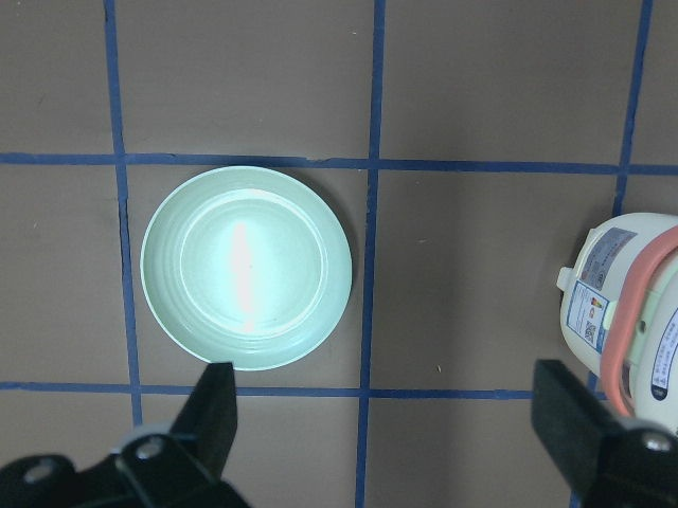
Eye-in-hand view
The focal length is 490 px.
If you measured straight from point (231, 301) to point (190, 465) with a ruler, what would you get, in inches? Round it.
16 in
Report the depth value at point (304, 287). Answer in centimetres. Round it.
48 cm
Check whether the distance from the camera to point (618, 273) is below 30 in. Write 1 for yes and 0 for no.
1
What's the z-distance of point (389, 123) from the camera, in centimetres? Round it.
47 cm
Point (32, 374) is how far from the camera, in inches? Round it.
20 in
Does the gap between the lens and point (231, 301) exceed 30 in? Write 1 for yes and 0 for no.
0
